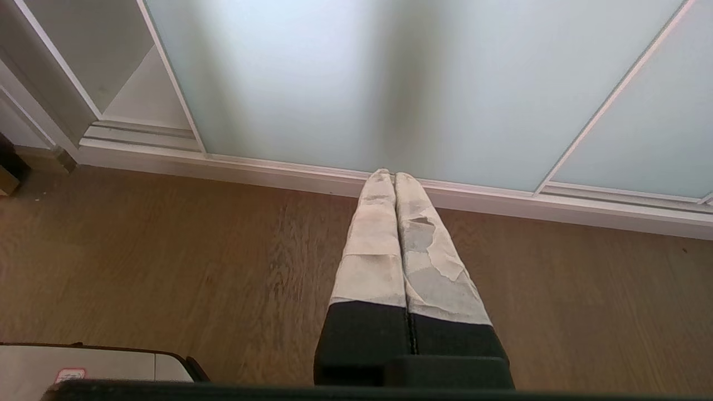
Operator: Work out how far the spot at (161, 318) is from the floor at (166, 256). (in centimeters)
Robot: 13.7
Operator: what depth is the floor at (166, 256) at
(in centimeters)
Robot: 78.0
Operator: how far away is the spot at (35, 224) from the camera in this shot
(in centimeters)
Robot: 79.4
Operator: The spot at (161, 318) closer than 30 cm to the lens? (Y/N)
Robot: N
Operator: Compute the depth of the spot at (13, 253) in camera coordinates. (in centimeters)
Robot: 75.6
Operator: Distance of the spot at (590, 377) from camera < 30 cm? (Y/N)
Robot: N
Operator: Give the depth of the spot at (16, 303) relative to the camera. (in centimeters)
Robot: 70.1
